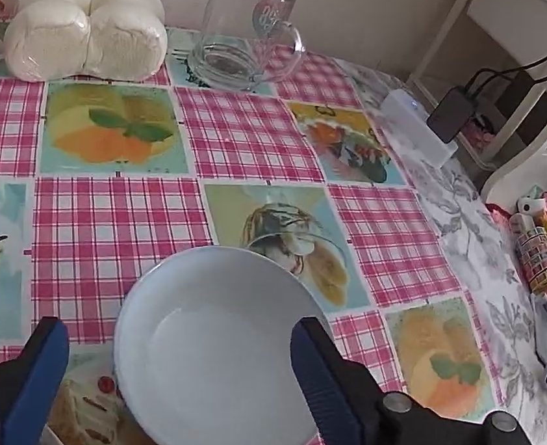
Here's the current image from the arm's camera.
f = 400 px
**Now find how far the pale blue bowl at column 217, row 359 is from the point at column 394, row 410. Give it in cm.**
14.0 centimetres

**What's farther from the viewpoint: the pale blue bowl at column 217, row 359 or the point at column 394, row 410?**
the pale blue bowl at column 217, row 359

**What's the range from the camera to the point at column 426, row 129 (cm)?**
48.0 centimetres

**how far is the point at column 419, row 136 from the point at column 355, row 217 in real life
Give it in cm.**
20.8 centimetres

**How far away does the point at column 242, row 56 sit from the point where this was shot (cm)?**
37.5 centimetres

